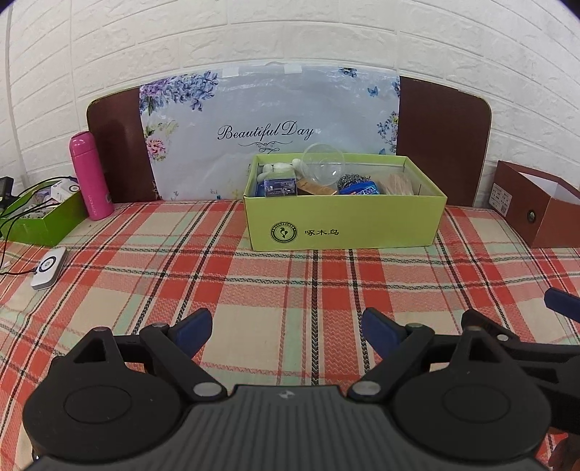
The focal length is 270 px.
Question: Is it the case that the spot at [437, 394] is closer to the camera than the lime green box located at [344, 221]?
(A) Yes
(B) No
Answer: (A)

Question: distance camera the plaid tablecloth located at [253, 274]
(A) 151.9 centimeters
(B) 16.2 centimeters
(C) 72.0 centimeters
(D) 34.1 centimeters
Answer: (D)

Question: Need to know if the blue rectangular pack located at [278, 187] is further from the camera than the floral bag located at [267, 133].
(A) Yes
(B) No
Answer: (B)

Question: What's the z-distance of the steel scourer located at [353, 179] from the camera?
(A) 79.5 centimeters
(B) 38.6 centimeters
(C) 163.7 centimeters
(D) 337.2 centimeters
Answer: (B)

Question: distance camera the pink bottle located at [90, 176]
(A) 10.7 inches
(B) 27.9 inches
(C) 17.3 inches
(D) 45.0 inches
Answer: (C)

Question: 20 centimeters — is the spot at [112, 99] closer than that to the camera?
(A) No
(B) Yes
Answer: (A)

